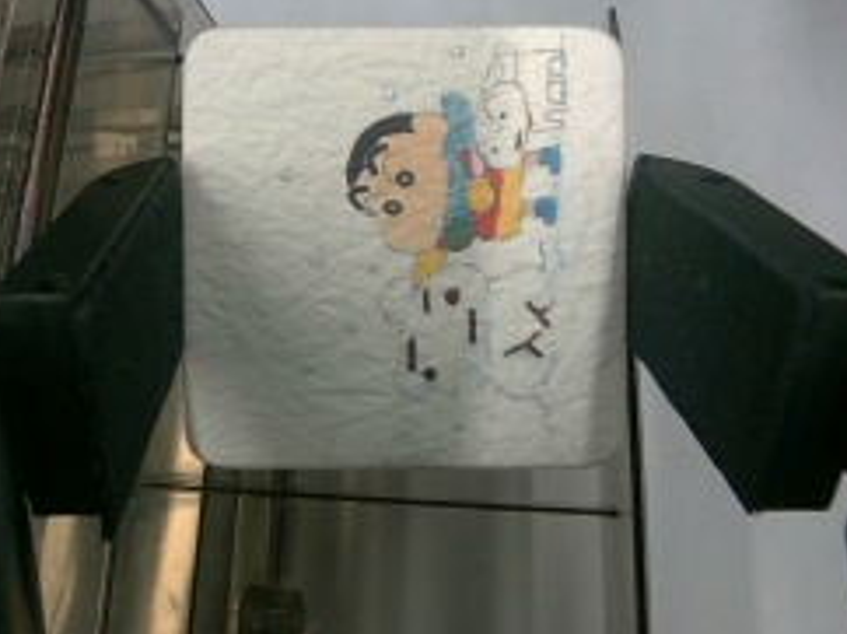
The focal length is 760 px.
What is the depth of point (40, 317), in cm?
6.8
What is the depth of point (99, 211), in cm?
8.8
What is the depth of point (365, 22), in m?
0.208
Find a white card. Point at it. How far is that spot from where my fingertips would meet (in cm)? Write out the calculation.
Where the fingertips would meet: at (417, 259), depth ≈ 11.2 cm
White card: at (404, 166), depth ≈ 9.6 cm
Forward = object depth − fingertip depth = 9.6 − 11.2 = -1.6 cm
Right of the fingertips ≈ -0.3 cm
Down from the fingertips ≈ -1.2 cm
Total distance = √(forward² + right² + down²) = √((-1.6)² + (-0.3)² + (-1.2)²) = 2.0 cm
